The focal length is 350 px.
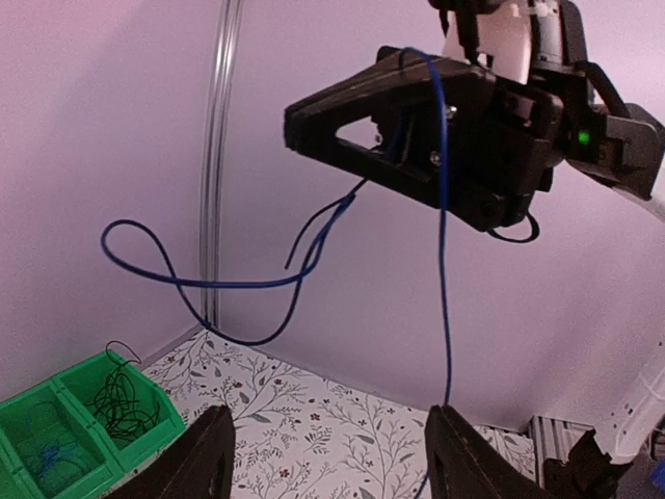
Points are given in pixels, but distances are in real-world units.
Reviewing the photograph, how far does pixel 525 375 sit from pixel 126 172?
77.4cm

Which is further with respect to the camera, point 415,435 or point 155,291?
point 155,291

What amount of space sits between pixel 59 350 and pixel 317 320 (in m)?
0.473

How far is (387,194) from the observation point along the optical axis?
570 millimetres

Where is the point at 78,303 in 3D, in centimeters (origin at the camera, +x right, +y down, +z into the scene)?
(-39.0, 9.1, 45.2)

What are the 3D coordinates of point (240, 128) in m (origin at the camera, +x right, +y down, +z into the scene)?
(-0.170, -0.223, 0.641)

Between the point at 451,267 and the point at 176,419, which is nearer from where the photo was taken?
the point at 176,419

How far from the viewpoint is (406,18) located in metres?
0.483

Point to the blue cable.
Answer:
(443,261)

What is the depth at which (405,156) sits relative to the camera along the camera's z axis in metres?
0.152

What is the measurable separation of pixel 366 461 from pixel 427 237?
367 millimetres

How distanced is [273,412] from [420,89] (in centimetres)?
54.7

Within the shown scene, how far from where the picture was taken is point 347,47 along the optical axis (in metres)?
0.531

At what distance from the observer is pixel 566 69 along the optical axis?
177 mm

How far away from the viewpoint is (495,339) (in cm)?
56.2

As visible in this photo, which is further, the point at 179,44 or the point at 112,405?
the point at 179,44

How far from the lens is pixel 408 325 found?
61.6 centimetres

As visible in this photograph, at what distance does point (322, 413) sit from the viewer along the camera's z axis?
0.552 m
